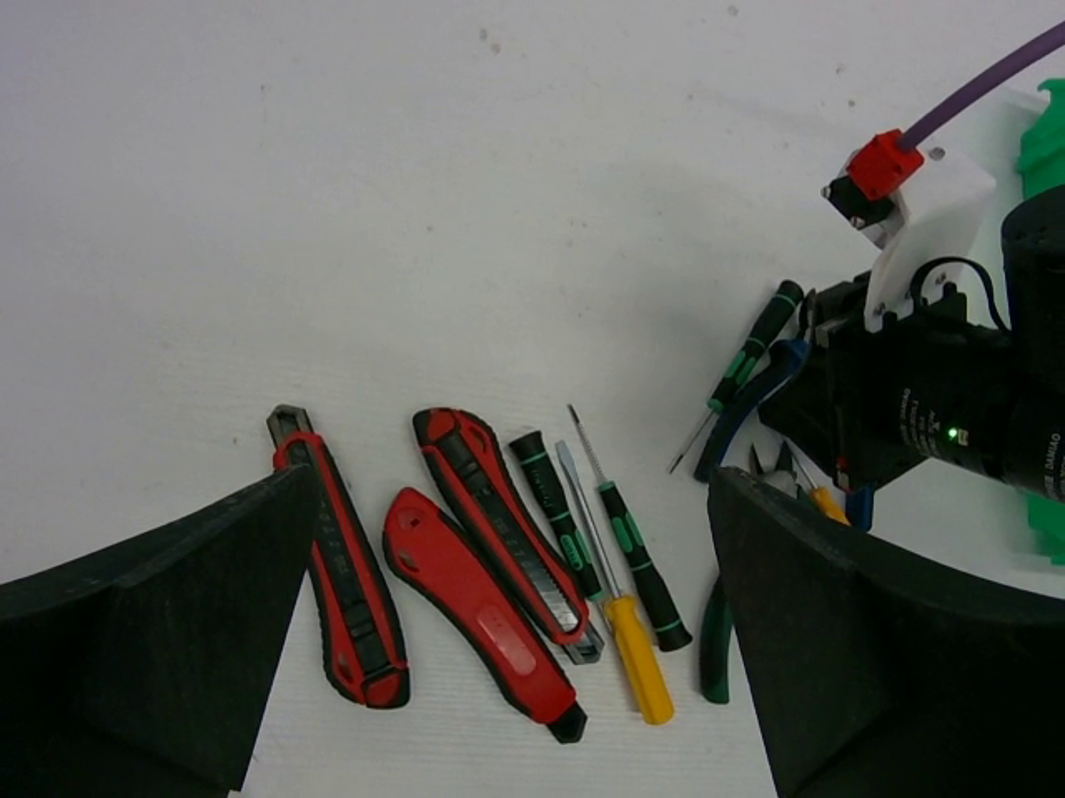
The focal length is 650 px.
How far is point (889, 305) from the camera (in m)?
0.276
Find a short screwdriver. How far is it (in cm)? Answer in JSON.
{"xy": [782, 306], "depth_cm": 39.8}
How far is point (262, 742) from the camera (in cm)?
30.6
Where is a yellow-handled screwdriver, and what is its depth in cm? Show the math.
Location: (619, 607)
Edge pixels: (556, 445), (663, 723)
Size in the image = √((663 - 556)² + (723 - 445)²) = 298 px
Actual size ≈ 15.6 cm
Distance = focal length · actual size / size in the image = 650 · 15.6 / 298 = 34.0 cm
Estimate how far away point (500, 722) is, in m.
0.332
